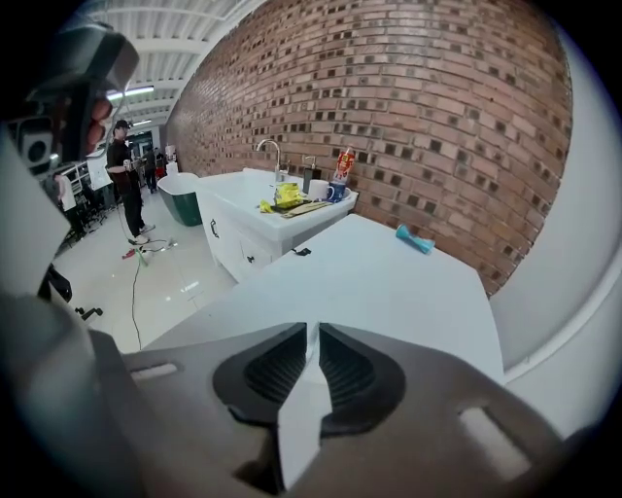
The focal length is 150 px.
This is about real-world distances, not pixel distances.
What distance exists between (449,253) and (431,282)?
352 mm

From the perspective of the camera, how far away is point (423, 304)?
270mm

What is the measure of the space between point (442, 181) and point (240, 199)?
84.6 cm

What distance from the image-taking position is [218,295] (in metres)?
1.02

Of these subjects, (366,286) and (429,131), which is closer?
(366,286)

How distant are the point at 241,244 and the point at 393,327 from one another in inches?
25.06

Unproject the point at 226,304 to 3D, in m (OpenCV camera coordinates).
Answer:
(-0.149, 0.098, 0.225)

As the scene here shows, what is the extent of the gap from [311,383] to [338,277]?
0.21m

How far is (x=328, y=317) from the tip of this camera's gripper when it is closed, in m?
0.15

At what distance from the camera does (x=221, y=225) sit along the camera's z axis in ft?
2.34

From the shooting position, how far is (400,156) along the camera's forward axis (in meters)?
0.49

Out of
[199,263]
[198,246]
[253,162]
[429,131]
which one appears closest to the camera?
[429,131]

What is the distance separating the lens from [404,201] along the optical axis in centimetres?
56.5

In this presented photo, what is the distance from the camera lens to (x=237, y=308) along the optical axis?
0.22 meters

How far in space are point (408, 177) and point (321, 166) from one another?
44.4 cm

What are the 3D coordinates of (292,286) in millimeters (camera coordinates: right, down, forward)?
(-40, 75, 280)

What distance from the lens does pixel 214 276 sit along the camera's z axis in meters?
1.16

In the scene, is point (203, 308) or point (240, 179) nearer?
point (203, 308)

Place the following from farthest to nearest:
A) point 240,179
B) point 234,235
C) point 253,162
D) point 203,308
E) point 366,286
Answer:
point 253,162 > point 240,179 > point 234,235 > point 366,286 > point 203,308

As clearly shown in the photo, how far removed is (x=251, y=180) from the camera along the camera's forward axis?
37.14 inches

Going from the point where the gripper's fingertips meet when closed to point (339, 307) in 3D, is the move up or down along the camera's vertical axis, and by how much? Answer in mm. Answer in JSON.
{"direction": "down", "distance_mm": 55}

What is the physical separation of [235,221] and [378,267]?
559mm

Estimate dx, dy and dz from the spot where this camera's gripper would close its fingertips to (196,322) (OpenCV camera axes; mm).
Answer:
(-180, 67, 79)

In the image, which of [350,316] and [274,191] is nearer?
[350,316]

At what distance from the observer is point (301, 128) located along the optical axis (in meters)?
0.69

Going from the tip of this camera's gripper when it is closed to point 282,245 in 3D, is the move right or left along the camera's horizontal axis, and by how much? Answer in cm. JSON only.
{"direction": "left", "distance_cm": 8.1}

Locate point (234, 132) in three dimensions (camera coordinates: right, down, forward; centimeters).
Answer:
(-70.4, -104.6, 103.0)
